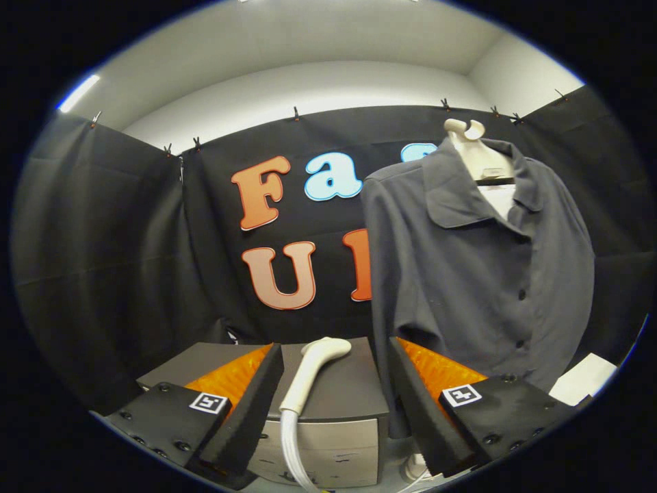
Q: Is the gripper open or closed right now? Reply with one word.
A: Open
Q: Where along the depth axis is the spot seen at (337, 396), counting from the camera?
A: 30.0 cm
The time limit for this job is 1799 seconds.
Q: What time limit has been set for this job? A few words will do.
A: 1799 seconds
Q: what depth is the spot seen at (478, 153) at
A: 30.2 cm
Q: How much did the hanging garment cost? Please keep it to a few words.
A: Can't tell from the photo
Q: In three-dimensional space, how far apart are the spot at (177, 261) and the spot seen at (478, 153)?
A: 116.9 cm
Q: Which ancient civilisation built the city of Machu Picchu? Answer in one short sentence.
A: The Inca built Machu Picchu.
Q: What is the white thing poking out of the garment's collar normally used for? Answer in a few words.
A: Hanging up clothes
